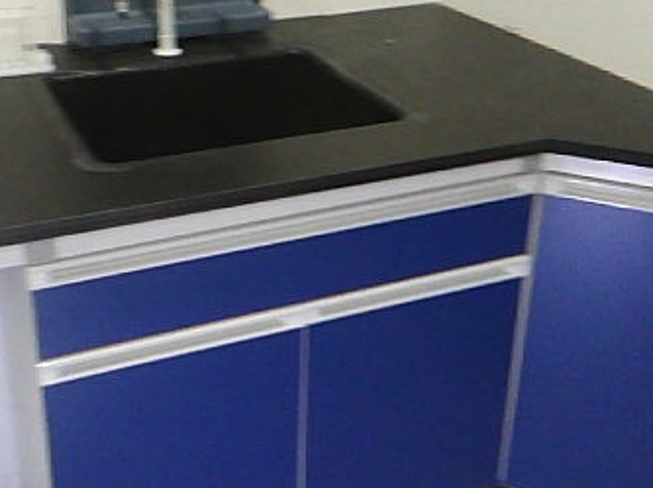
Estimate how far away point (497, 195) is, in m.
1.471
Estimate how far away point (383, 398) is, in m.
1.550
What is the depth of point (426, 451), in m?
1.653
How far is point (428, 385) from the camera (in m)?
1.581
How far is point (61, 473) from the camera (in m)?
1.369
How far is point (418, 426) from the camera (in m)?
1.616
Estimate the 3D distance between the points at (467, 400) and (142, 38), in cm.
86.2
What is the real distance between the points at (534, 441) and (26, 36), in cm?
117.7
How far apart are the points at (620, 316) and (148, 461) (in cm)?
77.3
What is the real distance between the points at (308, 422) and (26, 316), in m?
0.504
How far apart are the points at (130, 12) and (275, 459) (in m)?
0.863
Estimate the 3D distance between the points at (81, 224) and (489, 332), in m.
0.738
